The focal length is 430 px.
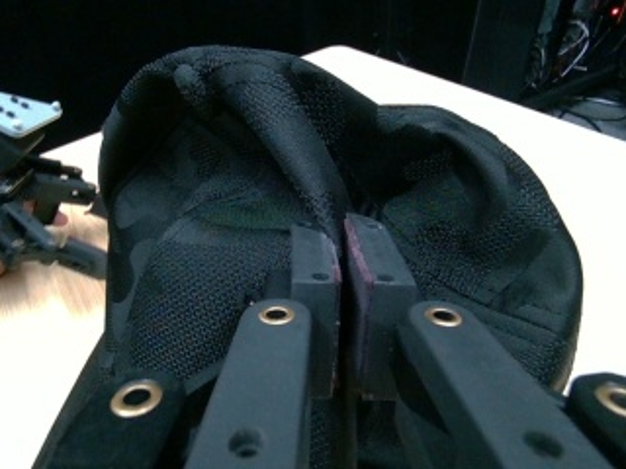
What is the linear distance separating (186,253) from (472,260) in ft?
0.25

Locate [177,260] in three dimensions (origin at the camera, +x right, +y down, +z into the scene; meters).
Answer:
(-0.032, 0.006, 0.098)

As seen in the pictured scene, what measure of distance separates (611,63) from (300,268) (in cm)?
248.1

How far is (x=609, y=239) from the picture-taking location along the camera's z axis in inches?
13.43

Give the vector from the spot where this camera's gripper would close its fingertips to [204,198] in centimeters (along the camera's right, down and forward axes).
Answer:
(-3.6, -1.7, 0.7)

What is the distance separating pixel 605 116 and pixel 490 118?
1857 millimetres

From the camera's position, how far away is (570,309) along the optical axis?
0.11 m

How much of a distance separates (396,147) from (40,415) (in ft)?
0.93

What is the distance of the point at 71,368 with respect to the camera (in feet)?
0.97

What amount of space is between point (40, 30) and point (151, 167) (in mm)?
969

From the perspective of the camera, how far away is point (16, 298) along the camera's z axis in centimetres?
34.8

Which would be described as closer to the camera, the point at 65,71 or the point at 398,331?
the point at 398,331

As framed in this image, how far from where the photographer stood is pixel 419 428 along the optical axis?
0.07 meters

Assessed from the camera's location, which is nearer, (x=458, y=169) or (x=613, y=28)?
(x=458, y=169)

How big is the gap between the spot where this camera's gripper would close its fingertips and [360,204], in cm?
3.8

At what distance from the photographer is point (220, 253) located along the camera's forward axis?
9.9cm

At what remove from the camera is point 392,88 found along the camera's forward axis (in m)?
0.57

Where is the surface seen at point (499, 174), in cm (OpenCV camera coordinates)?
(5.3, -1.7, 12.3)

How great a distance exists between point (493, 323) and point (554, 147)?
0.41m

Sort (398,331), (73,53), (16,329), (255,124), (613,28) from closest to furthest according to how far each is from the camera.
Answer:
(398,331)
(255,124)
(16,329)
(73,53)
(613,28)

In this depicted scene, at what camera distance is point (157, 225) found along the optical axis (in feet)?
0.41

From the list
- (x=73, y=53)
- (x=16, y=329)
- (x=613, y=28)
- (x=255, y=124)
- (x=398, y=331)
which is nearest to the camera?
(x=398, y=331)

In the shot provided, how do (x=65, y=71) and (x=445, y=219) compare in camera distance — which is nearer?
(x=445, y=219)

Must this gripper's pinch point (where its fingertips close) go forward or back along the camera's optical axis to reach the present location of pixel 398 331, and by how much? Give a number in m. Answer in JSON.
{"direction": "back", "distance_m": 0.036}

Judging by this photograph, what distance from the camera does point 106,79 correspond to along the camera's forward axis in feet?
3.23

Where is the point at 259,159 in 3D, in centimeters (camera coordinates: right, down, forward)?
(-1.5, -2.1, 11.8)

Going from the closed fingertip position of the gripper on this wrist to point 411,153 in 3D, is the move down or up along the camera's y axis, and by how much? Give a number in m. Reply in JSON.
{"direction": "up", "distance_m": 0.033}
